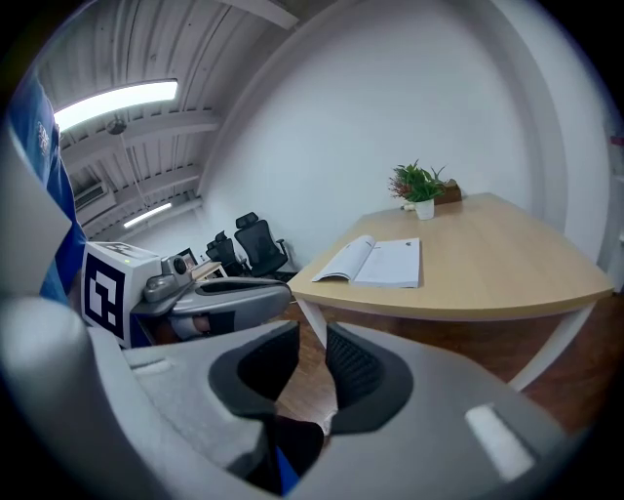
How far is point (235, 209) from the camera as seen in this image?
2.640m

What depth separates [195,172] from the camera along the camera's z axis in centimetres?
274.8

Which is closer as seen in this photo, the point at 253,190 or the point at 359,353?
the point at 359,353

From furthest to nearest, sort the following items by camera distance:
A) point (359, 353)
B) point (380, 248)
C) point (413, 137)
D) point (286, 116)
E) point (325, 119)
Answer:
1. point (286, 116)
2. point (325, 119)
3. point (413, 137)
4. point (380, 248)
5. point (359, 353)

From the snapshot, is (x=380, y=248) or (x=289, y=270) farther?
(x=289, y=270)

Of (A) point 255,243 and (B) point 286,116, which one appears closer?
(B) point 286,116

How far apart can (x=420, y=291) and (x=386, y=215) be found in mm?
817

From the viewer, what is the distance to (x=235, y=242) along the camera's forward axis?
3.322 meters

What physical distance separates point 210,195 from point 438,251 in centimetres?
427.5

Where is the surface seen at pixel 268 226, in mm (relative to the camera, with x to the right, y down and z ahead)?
(-663, -355, 2208)

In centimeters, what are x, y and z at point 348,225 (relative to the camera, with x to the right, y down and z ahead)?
(36.5, -23.7, 141.6)

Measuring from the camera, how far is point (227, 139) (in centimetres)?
186.7

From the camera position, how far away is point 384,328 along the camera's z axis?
0.971 metres

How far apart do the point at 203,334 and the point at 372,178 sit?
4.304 feet

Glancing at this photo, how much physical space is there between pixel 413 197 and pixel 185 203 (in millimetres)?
5363

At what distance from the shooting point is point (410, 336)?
0.808m

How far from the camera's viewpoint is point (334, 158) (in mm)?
1179

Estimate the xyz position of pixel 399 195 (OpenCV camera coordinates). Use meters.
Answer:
(0.590, -0.358, 0.873)

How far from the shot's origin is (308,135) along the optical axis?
1.195m

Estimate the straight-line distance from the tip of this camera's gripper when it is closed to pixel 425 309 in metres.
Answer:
0.283

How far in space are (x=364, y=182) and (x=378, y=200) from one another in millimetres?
198

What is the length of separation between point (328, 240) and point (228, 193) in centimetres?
221.2

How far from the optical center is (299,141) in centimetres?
127.5

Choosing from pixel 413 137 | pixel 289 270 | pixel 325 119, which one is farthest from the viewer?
pixel 289 270

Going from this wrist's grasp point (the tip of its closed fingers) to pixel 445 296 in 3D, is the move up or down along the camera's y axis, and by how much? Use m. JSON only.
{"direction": "down", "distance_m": 0.046}

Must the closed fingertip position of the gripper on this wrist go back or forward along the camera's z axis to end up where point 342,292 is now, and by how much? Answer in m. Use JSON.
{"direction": "forward", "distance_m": 0.299}

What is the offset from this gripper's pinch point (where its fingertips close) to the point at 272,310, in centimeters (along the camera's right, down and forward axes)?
(-2.8, 0.2, 1.8)
